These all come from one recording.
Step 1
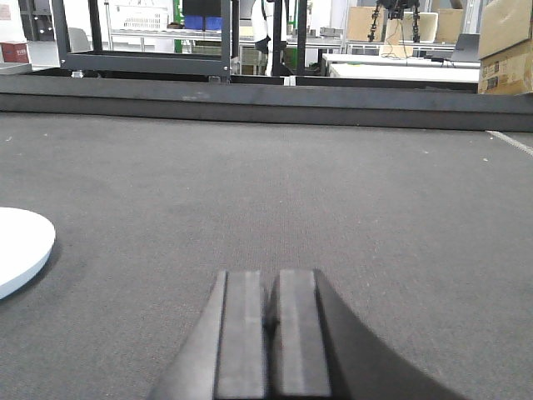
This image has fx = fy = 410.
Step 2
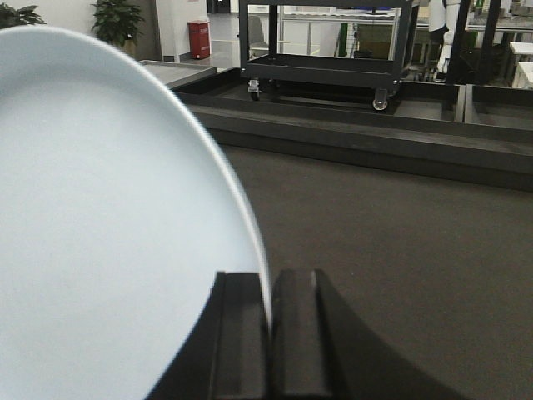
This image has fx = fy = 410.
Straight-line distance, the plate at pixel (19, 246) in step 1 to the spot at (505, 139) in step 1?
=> 914 millimeters.
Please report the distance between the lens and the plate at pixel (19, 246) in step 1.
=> 405 millimeters.
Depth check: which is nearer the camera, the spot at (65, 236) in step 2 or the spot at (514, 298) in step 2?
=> The spot at (65, 236) in step 2.
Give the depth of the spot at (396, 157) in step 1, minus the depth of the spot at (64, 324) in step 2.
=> 592 millimeters.
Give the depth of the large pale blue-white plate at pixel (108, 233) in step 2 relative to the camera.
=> 156 millimeters.
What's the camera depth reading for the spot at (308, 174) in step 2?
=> 909 millimeters.
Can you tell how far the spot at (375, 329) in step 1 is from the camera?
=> 342 millimeters.
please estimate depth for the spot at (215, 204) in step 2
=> 143 millimeters.
